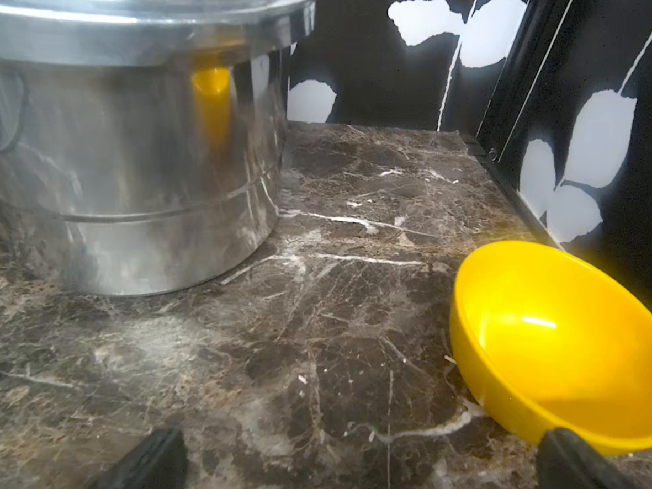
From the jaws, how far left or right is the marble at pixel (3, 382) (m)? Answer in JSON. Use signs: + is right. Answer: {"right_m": -0.174}
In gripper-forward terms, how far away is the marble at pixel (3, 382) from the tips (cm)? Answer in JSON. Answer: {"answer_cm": 6.7}
